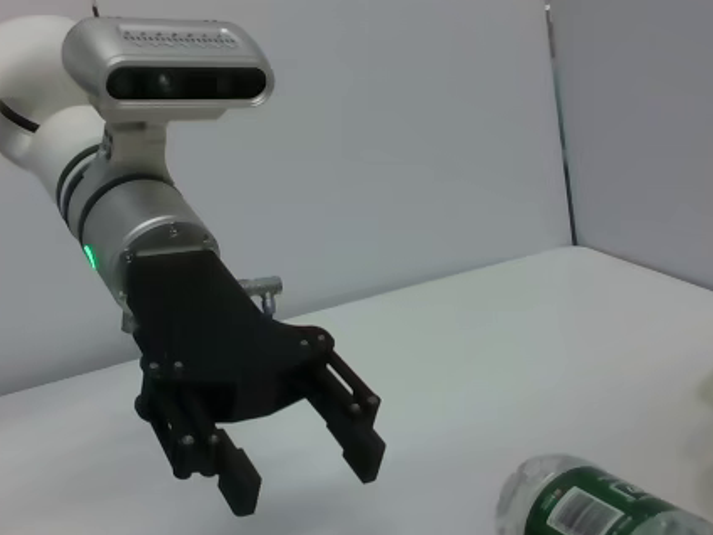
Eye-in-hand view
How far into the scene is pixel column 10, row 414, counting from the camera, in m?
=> I'd say 0.83 m.
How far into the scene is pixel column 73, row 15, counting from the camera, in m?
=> I'd say 0.85 m.
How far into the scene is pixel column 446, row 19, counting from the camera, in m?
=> I'd say 0.94 m.
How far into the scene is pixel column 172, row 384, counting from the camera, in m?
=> I'd say 0.43 m.
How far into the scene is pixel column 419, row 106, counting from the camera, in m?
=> I'd say 0.95 m.
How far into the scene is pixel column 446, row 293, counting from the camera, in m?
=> I'd say 0.94 m.
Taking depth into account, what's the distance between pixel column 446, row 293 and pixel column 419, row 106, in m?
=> roughly 0.18 m
